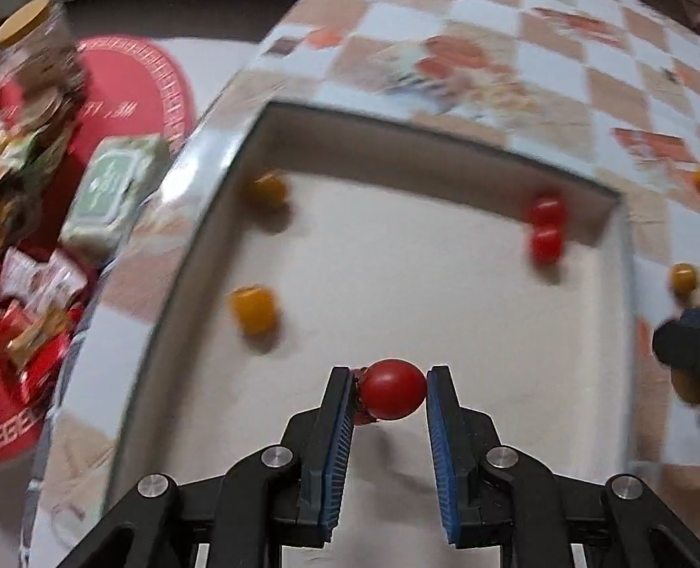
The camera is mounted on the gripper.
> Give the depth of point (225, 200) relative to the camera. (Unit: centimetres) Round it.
19 cm
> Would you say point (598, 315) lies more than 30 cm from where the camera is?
no
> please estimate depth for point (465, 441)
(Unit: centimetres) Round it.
8 cm
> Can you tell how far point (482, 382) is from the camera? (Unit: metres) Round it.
0.18 m
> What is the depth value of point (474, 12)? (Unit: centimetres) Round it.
30 cm
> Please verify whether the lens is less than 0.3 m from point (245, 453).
yes
